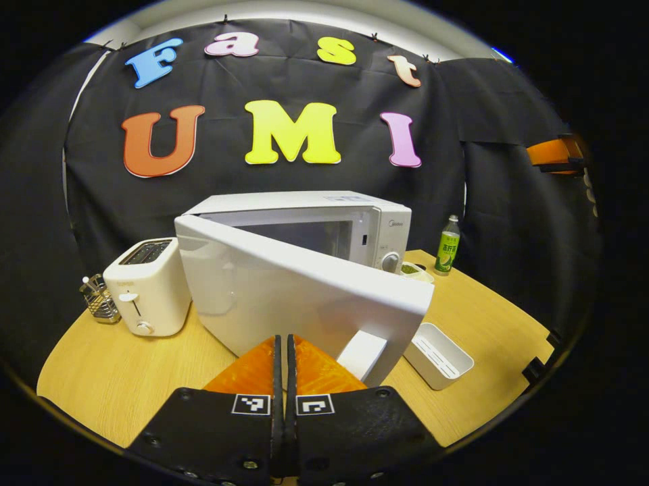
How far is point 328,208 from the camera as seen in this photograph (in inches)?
14.24

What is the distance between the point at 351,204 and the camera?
0.39m

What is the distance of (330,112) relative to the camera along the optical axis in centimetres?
71.2

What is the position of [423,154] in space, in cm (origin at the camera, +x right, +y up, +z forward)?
(46.9, 45.0, 84.1)

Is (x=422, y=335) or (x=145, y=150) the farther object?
(x=145, y=150)

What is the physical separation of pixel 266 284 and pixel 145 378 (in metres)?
0.31

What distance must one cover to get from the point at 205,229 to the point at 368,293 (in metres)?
0.17

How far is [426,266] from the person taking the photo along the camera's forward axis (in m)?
0.69

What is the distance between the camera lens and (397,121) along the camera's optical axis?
0.79m

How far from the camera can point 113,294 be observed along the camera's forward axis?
0.734 ft

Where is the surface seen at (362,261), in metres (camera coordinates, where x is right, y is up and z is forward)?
(0.076, -0.042, 0.428)

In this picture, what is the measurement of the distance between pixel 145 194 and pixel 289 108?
626mm

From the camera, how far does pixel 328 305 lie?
0.13 meters

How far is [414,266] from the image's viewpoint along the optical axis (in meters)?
0.67

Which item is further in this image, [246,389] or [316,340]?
[316,340]

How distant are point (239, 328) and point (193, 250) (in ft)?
0.39

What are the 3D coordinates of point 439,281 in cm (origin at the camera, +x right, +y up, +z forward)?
(36.4, -13.0, 59.8)

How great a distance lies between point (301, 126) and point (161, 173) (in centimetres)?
53.8

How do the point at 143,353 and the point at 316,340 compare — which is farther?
the point at 143,353

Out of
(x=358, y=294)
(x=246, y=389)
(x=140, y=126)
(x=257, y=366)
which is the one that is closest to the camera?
(x=246, y=389)

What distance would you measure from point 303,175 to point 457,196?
30.15 inches

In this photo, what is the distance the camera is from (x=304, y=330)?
0.502ft

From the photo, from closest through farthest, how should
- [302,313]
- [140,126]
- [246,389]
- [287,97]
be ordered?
1. [246,389]
2. [302,313]
3. [140,126]
4. [287,97]
